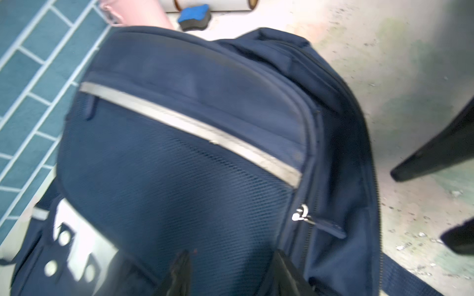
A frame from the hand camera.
If you slide a card upward over the picture from the bottom, which of the grey strip at x=175, y=119 or the zip slider at x=321, y=223 disappears later?
A) the grey strip
B) the zip slider
A) the grey strip

Between the zip slider at x=321, y=223 and the image centre, which has the larger pixel x-coordinate, the object or the centre?
A) the centre
B) the object
B) the object

If a cloth were dragged sideways across the view toward the right, which would be the final one it met, the grey strip at x=175, y=119 or the zip slider at x=321, y=223?
A) the grey strip
B) the zip slider
B) the zip slider

